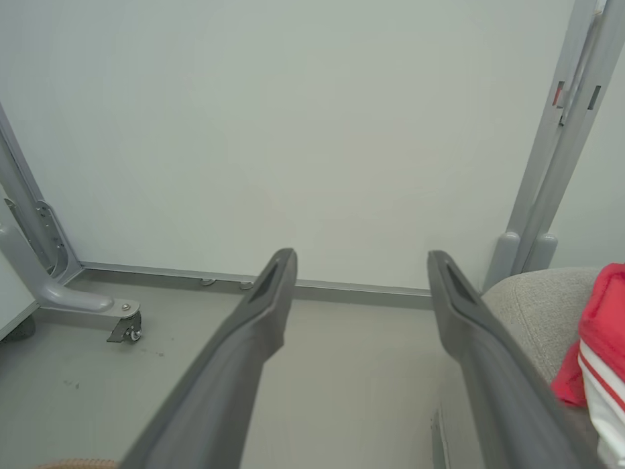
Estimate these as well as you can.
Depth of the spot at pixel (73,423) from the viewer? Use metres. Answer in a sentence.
The camera sees the spot at pixel (73,423) at a depth of 0.578 meters.
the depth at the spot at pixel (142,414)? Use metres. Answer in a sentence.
The camera sees the spot at pixel (142,414) at a depth of 0.582 meters.
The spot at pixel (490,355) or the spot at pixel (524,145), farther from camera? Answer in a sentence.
Comparing the spot at pixel (524,145) and the spot at pixel (490,355), the more distant object is the spot at pixel (524,145).
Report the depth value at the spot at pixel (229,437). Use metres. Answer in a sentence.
Along the camera's viewing axis, the spot at pixel (229,437) is 0.067 meters out.
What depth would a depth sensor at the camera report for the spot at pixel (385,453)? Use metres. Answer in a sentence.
The camera sees the spot at pixel (385,453) at a depth of 0.494 meters.
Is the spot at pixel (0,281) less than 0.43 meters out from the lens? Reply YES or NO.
NO
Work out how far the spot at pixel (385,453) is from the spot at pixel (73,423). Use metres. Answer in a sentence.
The distance from the spot at pixel (385,453) to the spot at pixel (73,423) is 0.517 meters.
